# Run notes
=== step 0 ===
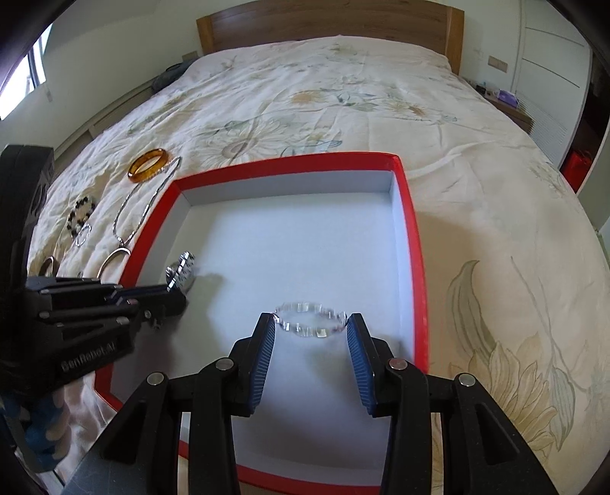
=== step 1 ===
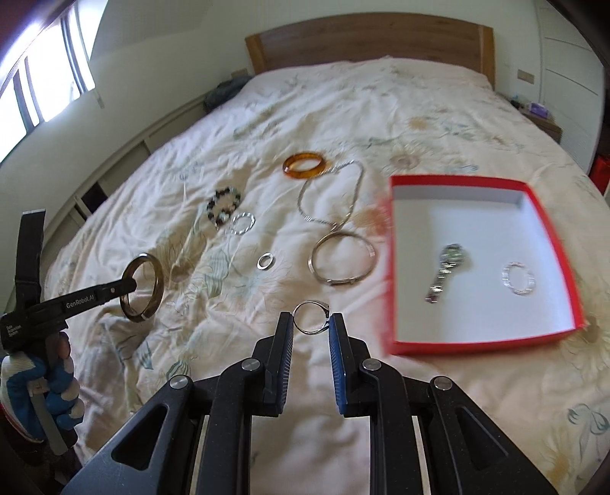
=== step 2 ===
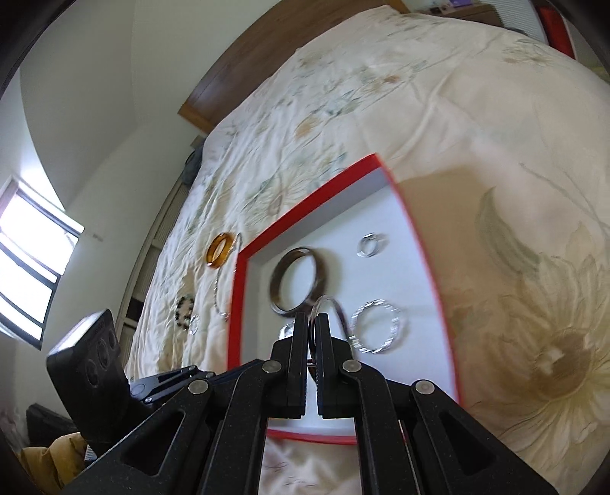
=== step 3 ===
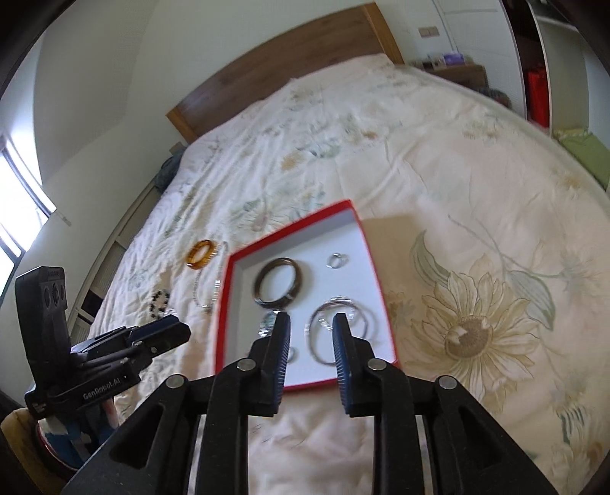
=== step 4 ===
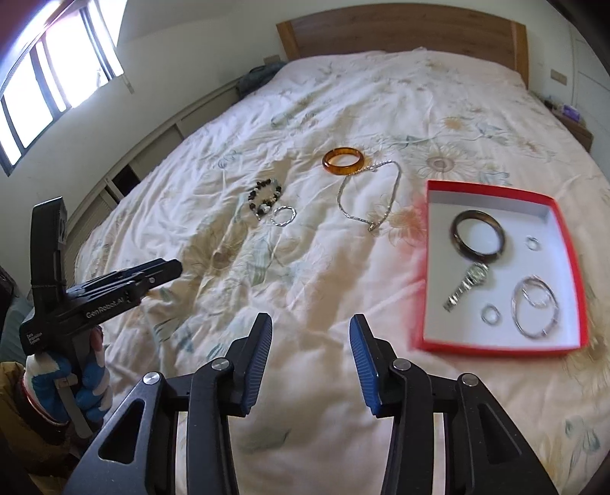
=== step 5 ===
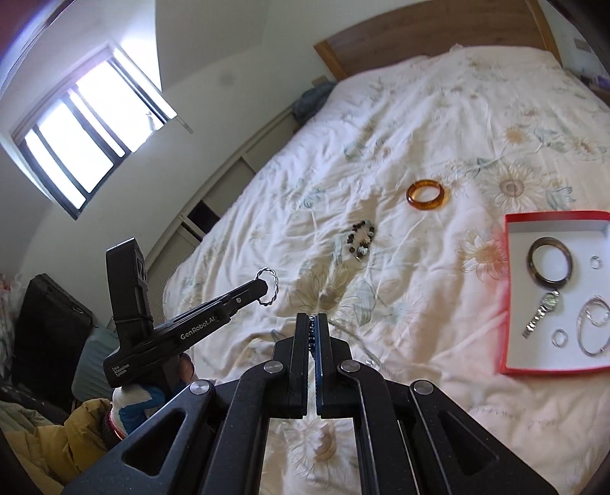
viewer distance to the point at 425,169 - 17.0 inches
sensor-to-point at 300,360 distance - 3.4 inches
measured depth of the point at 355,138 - 26.9 inches
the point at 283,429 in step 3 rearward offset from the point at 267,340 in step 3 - 3.9 inches
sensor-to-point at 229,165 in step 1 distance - 17.2 inches
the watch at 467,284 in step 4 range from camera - 8.4 inches
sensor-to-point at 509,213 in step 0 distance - 6.5 inches
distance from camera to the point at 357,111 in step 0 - 12.1 inches
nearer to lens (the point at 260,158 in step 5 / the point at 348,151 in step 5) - the point at 348,151 in step 5
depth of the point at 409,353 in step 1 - 6.6 inches
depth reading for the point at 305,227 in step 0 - 7.1 inches
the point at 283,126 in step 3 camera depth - 31.6 inches
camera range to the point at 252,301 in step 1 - 9.6 inches
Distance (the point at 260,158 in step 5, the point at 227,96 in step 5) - 23.1 inches
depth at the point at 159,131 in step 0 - 13.4 inches
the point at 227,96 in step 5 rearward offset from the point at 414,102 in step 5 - 27.6 inches
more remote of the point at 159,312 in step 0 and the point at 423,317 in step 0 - the point at 159,312 in step 0
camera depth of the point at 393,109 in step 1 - 20.3 inches
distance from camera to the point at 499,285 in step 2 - 4.5 inches
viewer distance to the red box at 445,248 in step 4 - 9.7 inches
